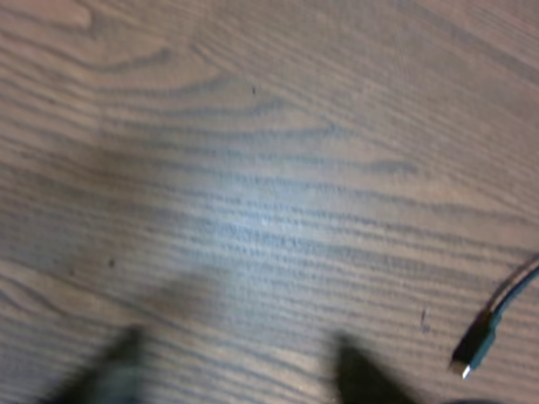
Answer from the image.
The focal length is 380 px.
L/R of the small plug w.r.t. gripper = right
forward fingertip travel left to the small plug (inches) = 3.4
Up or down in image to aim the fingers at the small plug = down
